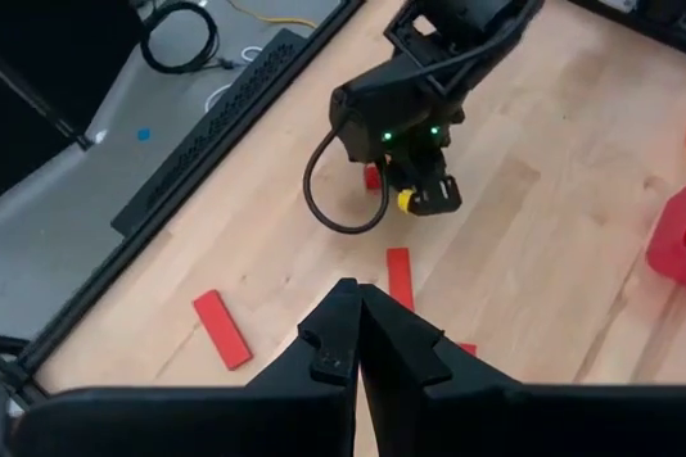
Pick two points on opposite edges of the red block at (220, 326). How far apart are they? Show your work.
Actual span ~ 9.1 cm
Edges: (203, 296), (241, 364)
Apparent span = sqrt((241 - 203)**2 + (364 - 296)**2) = 78 px
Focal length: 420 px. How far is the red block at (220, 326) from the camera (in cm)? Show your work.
Depth = focal length * actual span / apparent span = 420 * 9.1 / 78 = 49.0 cm
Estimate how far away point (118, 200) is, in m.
1.482
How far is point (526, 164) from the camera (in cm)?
53.8
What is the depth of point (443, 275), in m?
0.493
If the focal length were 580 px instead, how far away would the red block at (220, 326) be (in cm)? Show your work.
Depth = focal length * actual span / apparent span = 580 * 9.1 / 78 = 67.7 cm
